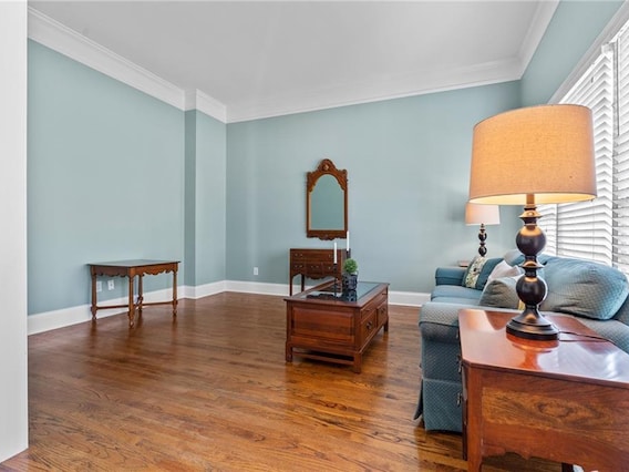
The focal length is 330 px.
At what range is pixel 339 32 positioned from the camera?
3256mm

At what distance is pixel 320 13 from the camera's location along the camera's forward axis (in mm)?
2976

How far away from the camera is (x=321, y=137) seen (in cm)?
468

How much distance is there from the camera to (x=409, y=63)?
386 cm

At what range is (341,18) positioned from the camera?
303 centimetres

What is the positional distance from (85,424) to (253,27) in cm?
337

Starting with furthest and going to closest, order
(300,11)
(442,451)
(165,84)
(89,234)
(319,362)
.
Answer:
(165,84), (89,234), (300,11), (319,362), (442,451)

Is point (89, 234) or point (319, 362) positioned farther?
point (89, 234)

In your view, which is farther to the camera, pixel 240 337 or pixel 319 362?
pixel 240 337

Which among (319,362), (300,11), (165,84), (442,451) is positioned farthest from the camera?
(165,84)

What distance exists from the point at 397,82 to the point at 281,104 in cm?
167

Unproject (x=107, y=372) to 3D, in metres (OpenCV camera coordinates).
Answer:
(-1.38, 0.92, 2.24)

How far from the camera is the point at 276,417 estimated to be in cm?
170

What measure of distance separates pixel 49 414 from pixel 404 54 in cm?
424

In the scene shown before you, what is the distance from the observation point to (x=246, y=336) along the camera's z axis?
9.88 ft

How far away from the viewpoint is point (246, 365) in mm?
2374

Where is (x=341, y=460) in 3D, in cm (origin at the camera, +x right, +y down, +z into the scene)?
(11, 93, 138)

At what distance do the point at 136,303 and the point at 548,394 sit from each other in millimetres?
4022

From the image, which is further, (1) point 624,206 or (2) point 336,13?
(2) point 336,13

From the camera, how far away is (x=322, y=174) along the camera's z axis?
465 centimetres

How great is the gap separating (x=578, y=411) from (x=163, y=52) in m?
4.46

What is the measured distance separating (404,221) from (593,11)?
8.62ft

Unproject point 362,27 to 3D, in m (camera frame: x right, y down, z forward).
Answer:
(0.46, -2.00, 3.17)
